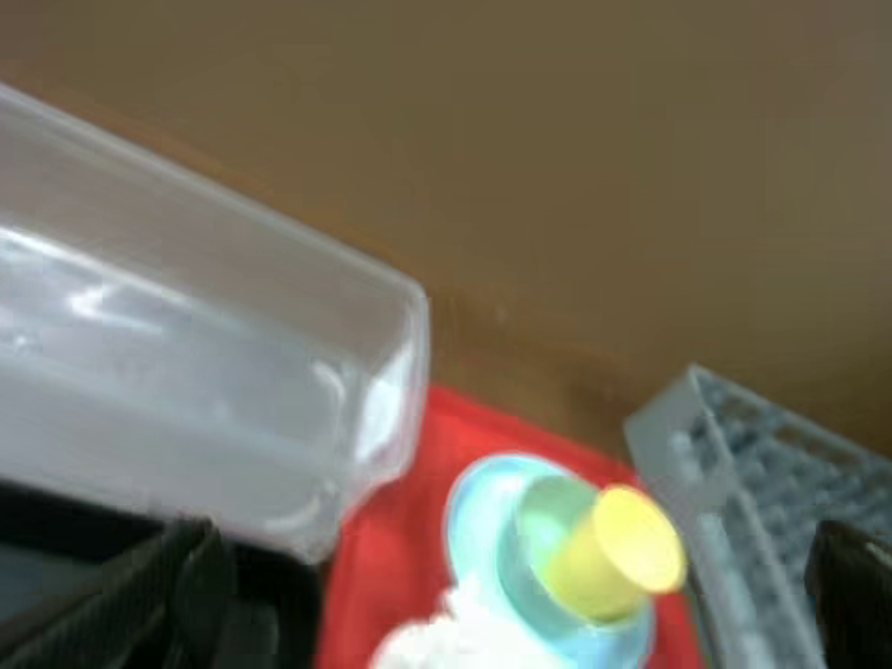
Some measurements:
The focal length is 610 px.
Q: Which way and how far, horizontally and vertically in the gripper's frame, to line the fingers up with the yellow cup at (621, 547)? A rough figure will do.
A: right 7 centimeters and down 23 centimeters
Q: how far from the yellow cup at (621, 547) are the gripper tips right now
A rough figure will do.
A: 33 centimeters
